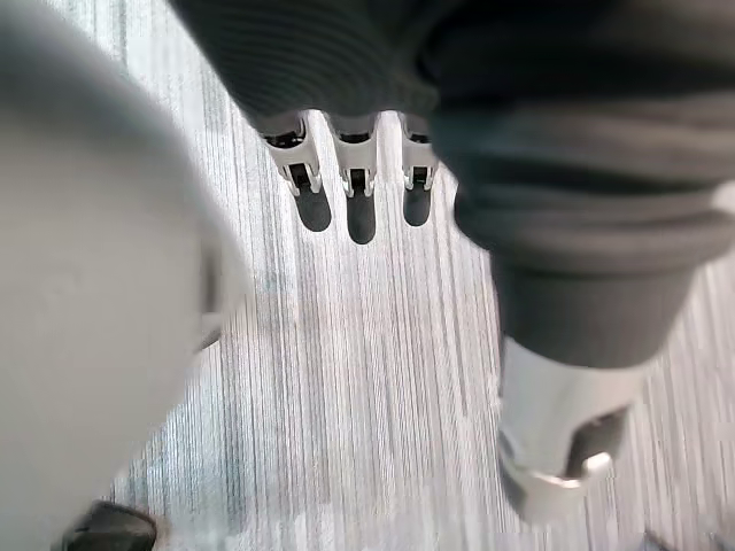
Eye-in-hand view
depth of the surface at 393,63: 0.052 m
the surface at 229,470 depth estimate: 0.509 m
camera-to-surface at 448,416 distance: 0.664 m
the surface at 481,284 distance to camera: 0.724 m
